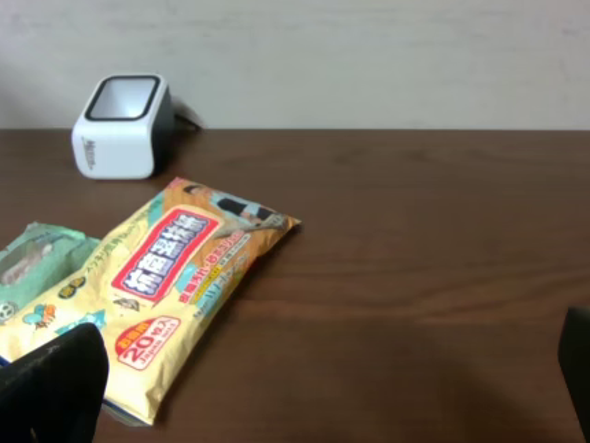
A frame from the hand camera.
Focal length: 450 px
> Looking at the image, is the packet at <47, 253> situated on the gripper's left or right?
Left!
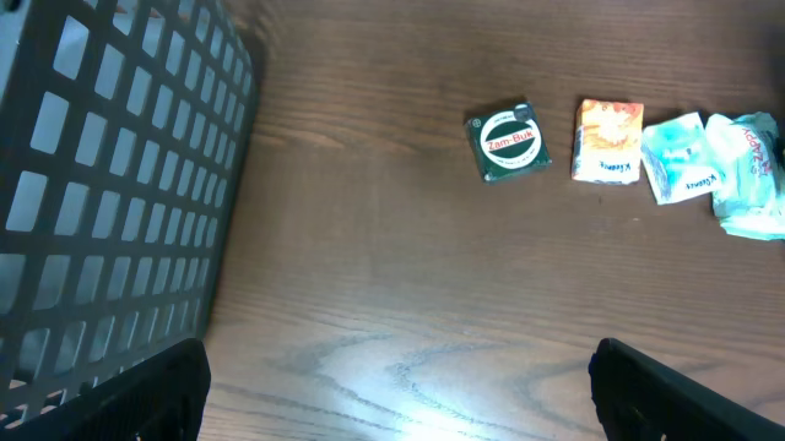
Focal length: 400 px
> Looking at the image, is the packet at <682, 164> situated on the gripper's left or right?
Right!
